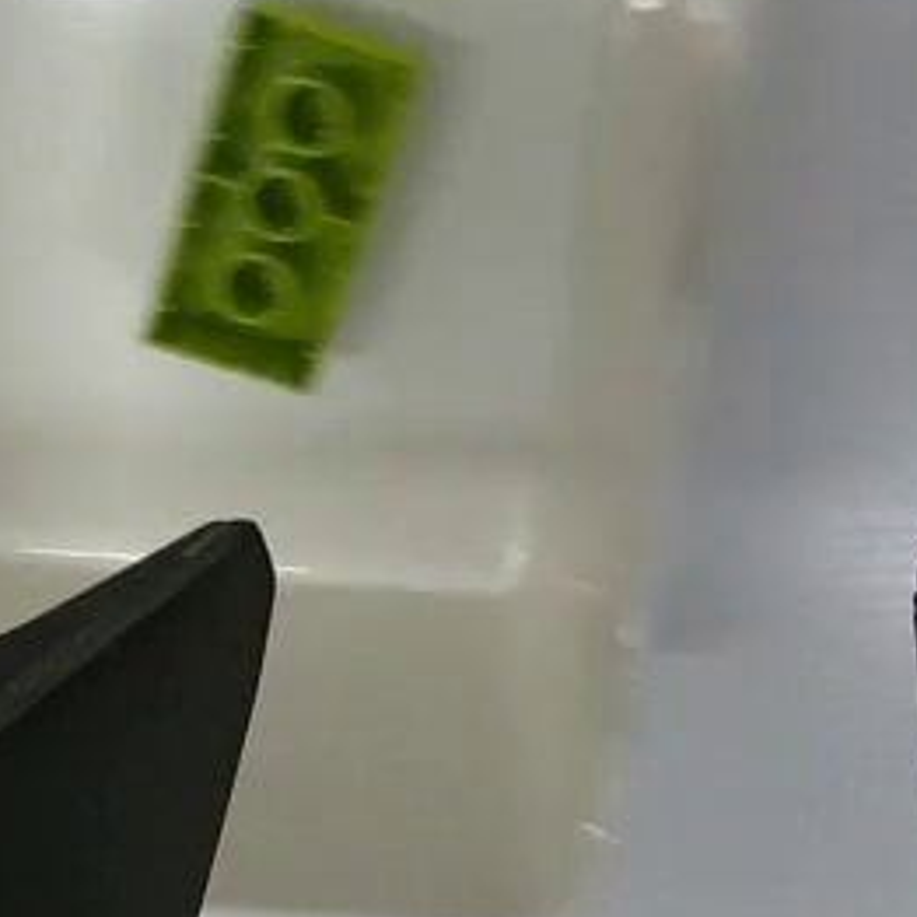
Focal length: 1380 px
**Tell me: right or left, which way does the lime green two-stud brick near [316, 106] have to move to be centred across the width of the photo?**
Right

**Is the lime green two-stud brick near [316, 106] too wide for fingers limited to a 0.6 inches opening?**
Yes

